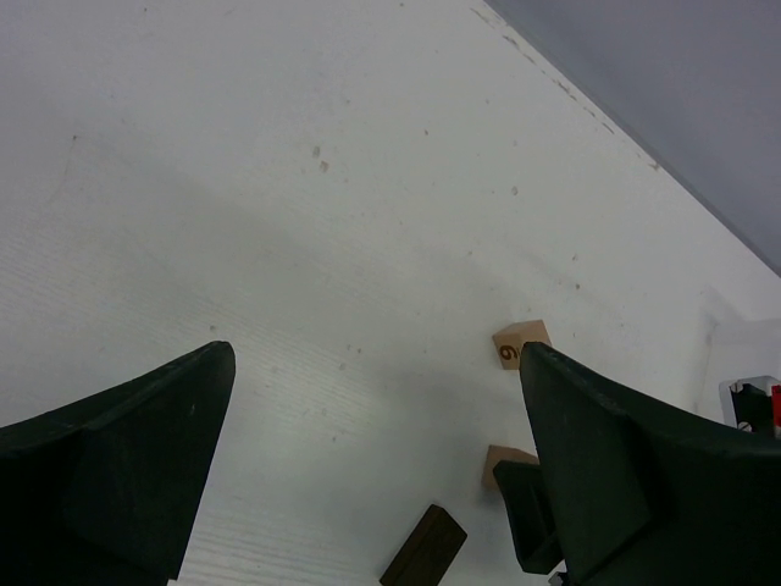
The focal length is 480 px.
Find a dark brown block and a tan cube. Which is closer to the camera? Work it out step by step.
Dark brown block: pixel (424, 558), depth ≈ 30.4 cm
Tan cube: pixel (508, 341), depth ≈ 36.9 cm
Depths: 30.4 < 36.9
Closer to the camera: dark brown block
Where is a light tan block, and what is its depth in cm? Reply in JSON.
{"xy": [497, 452], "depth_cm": 36.4}
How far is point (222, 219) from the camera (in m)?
0.29
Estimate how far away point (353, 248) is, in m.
0.33
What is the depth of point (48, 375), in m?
0.23
